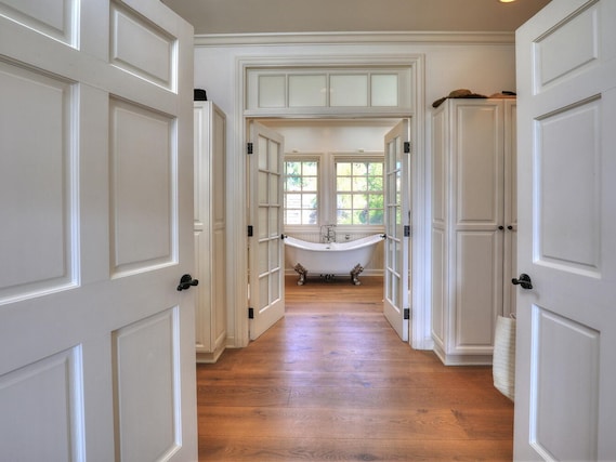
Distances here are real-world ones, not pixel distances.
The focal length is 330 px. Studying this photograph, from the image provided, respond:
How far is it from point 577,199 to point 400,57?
6.83ft

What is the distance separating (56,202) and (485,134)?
8.20ft

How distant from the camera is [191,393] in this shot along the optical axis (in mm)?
1307

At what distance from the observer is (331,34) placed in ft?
8.65

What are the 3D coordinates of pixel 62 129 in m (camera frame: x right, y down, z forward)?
(-0.61, -0.25, 0.83)

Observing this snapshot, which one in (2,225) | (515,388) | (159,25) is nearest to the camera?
(2,225)

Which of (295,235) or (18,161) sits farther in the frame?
(295,235)

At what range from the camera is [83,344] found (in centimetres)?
87

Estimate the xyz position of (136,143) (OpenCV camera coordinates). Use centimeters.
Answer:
(-54, -28, 105)

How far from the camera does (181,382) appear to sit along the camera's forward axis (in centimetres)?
124

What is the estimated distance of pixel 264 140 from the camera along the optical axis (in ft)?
10.1

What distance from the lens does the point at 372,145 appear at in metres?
5.64

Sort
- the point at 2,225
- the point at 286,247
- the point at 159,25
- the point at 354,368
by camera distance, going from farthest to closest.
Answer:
1. the point at 286,247
2. the point at 354,368
3. the point at 159,25
4. the point at 2,225

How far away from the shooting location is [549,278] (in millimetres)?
1140

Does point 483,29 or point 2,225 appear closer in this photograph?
point 2,225

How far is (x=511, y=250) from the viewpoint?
2.37 meters

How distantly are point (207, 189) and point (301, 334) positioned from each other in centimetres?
152

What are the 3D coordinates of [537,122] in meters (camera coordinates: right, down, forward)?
(0.84, -0.40, 1.20)

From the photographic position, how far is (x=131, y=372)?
1033 mm

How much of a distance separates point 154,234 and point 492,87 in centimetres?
281

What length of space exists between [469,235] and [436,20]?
1625 mm

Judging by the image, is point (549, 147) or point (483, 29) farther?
point (483, 29)

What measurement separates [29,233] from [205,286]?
1730 mm
